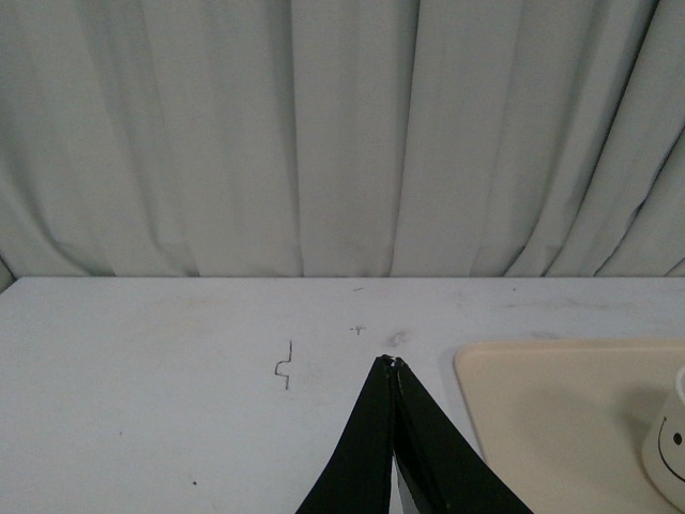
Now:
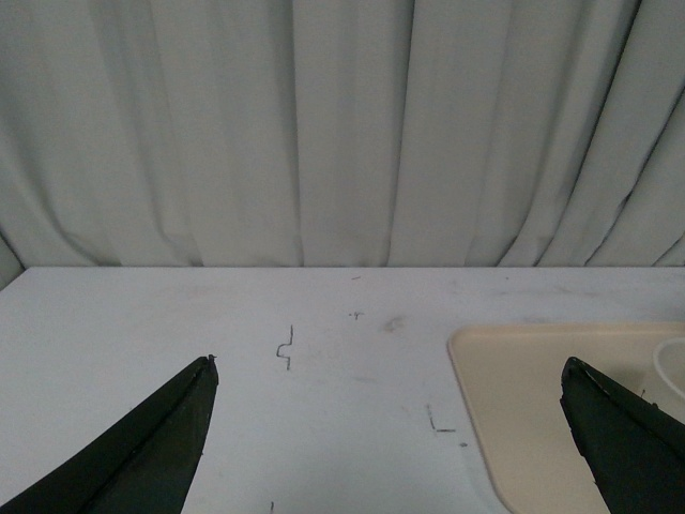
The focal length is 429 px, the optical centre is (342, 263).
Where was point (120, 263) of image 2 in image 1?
[114, 274]
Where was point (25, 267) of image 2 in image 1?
[15, 277]
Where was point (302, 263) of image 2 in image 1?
[302, 274]
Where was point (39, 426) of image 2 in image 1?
[22, 452]
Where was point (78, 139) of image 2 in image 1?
[68, 146]
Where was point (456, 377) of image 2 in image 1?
[463, 397]
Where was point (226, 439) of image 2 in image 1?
[220, 466]
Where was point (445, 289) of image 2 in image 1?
[451, 301]
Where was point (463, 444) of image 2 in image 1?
hidden
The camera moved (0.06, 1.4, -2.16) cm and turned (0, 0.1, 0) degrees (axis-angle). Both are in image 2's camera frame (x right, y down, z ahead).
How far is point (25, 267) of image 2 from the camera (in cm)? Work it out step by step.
Match in image 1: (15, 277)
Lens distortion: small
Without the rotation = (15, 277) rotated by (0, -0.1, 0) degrees = (14, 277)
Shift in x = 14 - 25 = -11 px
Pixels from centre = 14 - 342 = -328 px
Depth = (focal length * move right - pixels from centre * move ahead) / shift = (429 * 0.06 - (-328) * (-2.16)) / (-11) = (25.74 - 708.48) / (-11) = -682.74 / (-11) = 62.1 cm
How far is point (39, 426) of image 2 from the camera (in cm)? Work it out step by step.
Match in image 1: (22, 452)
Lens distortion: small
Without the rotation = (22, 452) rotated by (0, -0.1, 0) degrees = (21, 452)
Shift in y = 452 - 426 = 26 px
Pixels from centre = 452 - 263 = 189 px
Depth = (focal length * move down - pixels from centre * move ahead) / shift = (429 * 1.4 - 189 * (-2.16)) / 26 = (600.6 - (-408.24)) / 26 = 1008.84 / 26 = 38.8 cm
